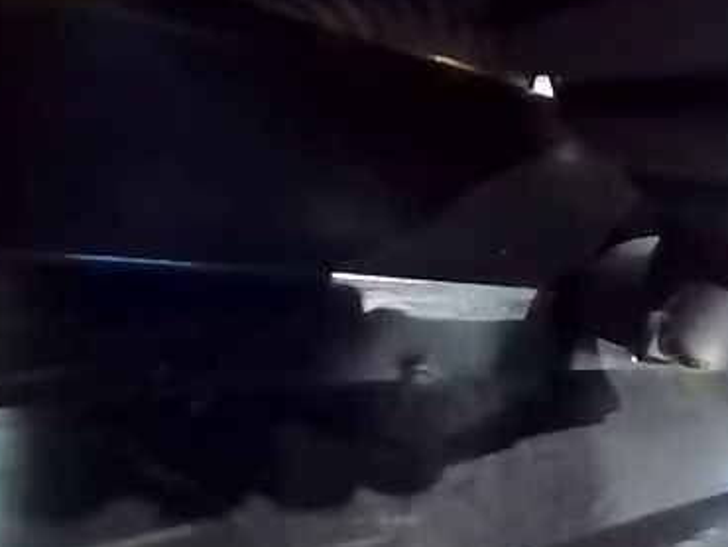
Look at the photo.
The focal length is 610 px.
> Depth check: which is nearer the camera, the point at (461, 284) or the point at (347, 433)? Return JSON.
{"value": "point at (347, 433)"}
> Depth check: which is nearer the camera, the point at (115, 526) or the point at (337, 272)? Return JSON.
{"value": "point at (115, 526)"}
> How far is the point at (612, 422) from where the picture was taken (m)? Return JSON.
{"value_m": 0.103}
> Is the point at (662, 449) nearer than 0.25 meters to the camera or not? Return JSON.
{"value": true}
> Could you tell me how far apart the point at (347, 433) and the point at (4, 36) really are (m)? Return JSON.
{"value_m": 0.067}
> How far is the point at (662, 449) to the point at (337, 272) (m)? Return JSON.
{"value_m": 0.065}
